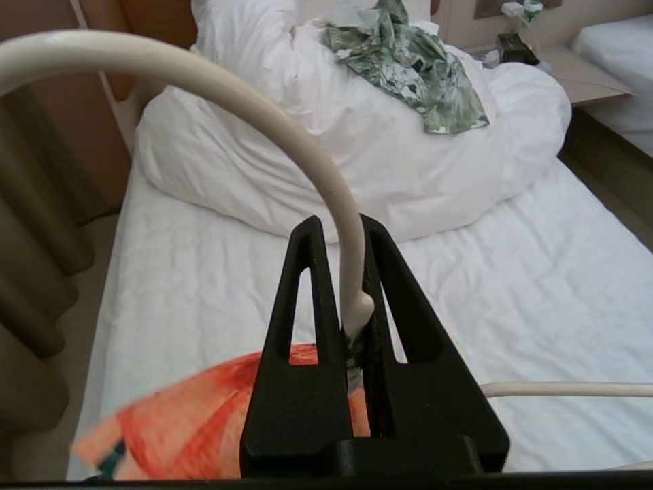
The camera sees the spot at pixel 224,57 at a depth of 938 millimeters.
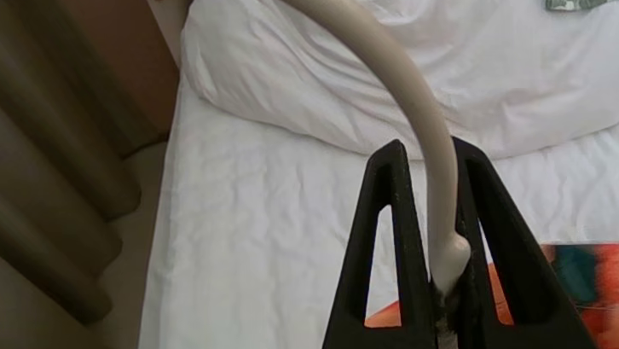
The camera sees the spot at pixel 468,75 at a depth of 910 millimeters.
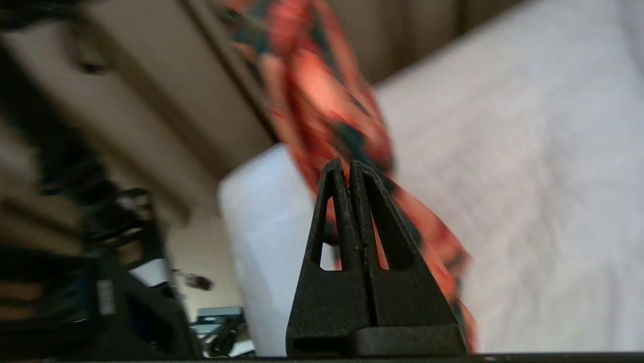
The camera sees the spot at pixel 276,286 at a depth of 789 millimeters.
